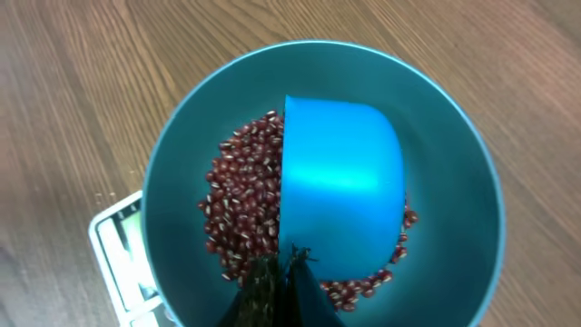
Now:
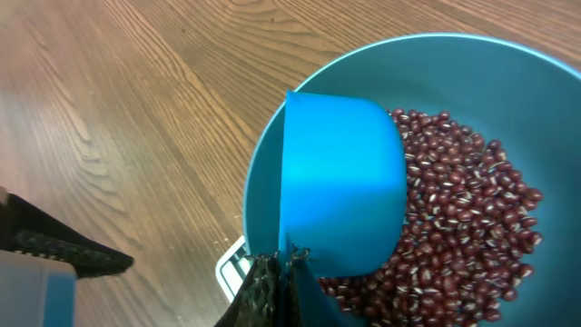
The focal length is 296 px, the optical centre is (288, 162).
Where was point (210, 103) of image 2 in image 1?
[133, 38]
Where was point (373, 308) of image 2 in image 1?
hidden
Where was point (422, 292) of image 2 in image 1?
hidden
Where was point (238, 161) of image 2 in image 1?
[151, 113]
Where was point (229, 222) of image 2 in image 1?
[121, 175]
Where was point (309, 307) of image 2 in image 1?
on the gripper
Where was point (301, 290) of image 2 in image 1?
on the gripper
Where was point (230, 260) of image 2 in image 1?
[111, 217]
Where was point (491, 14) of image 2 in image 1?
[421, 58]
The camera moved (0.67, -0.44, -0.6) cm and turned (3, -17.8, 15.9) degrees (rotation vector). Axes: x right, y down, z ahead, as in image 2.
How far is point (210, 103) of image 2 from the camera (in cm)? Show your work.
Match in image 1: (133, 38)
Lens distortion: small
With the camera's turn undone = (133, 38) rotated by (-3, 17.8, -15.9) degrees = (216, 98)
Disparity in x = 216 - 210 = 6 px, too small to triangulate
Estimated depth ≈ 33.1 cm
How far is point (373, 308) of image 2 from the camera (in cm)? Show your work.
Match in image 1: hidden, so can't triangulate
Estimated depth ≈ 15.7 cm
